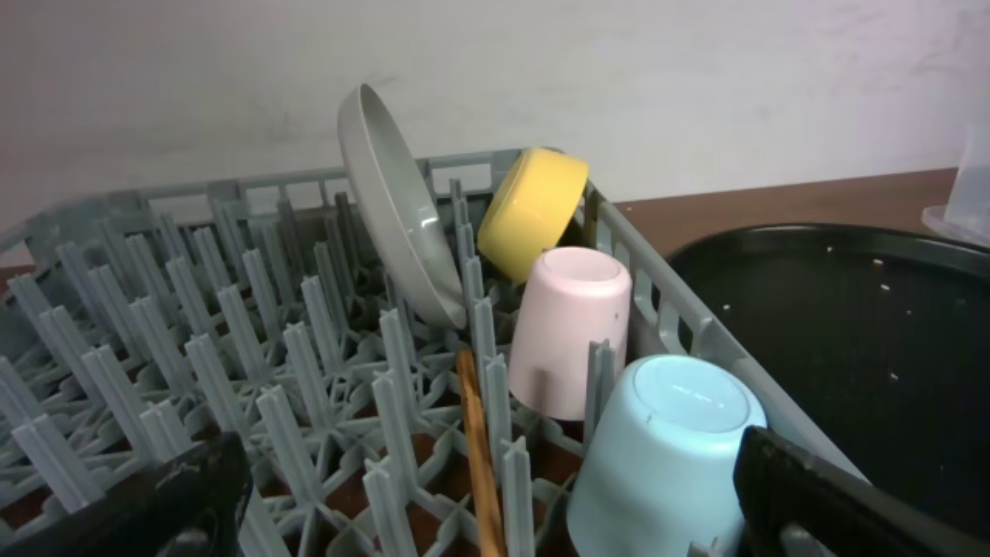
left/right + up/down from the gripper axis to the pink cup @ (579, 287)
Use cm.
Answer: right: 4.5 cm / down: 5.0 cm
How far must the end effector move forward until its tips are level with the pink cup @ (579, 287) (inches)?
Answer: 6.7 in
